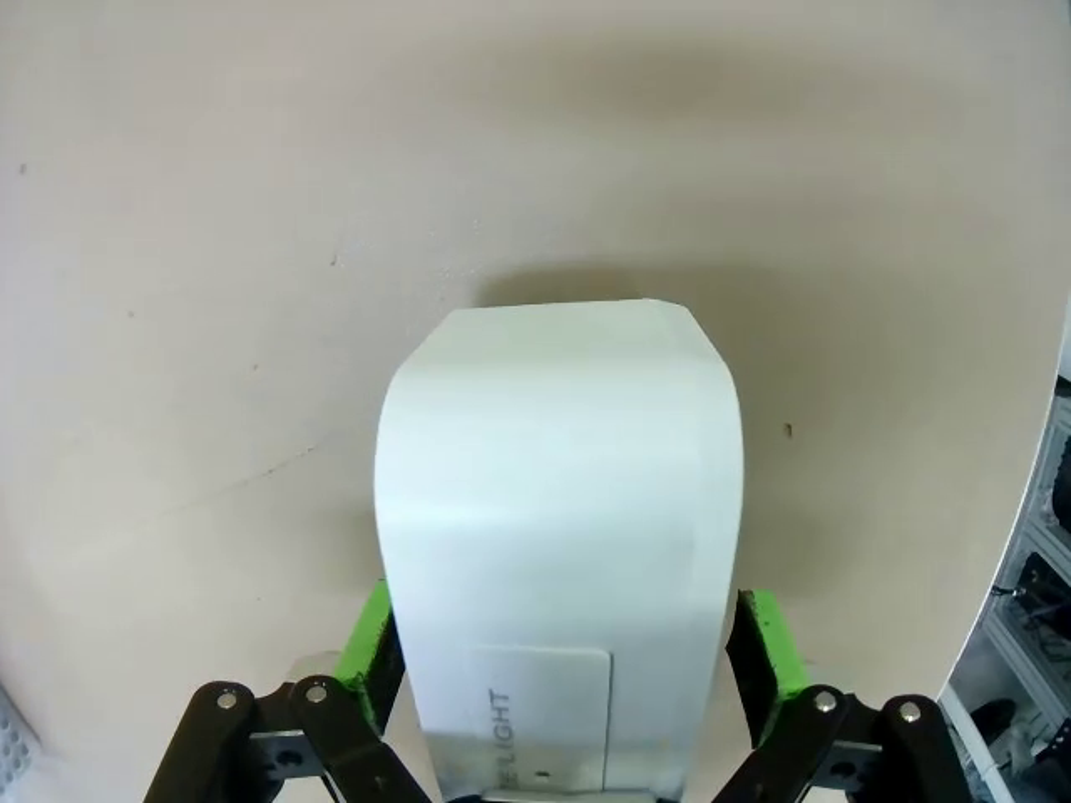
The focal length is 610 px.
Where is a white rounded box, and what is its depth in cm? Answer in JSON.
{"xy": [561, 502], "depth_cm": 7.5}
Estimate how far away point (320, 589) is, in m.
0.160
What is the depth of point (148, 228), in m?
0.123
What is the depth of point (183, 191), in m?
0.120
